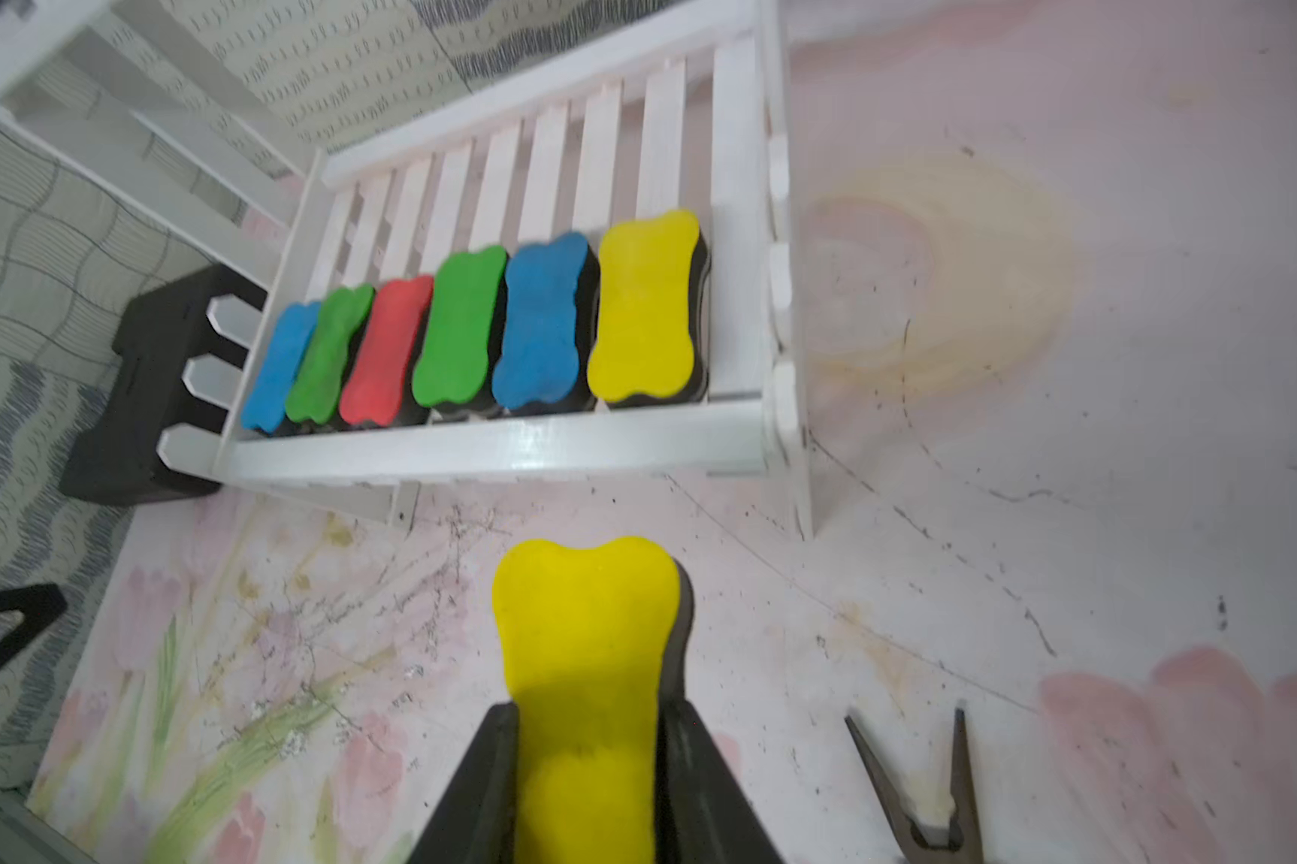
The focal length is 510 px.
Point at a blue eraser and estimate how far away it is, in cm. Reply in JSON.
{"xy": [263, 411], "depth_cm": 26.1}
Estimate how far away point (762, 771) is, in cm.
24.8
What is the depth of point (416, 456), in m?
0.21
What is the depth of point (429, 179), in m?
0.30
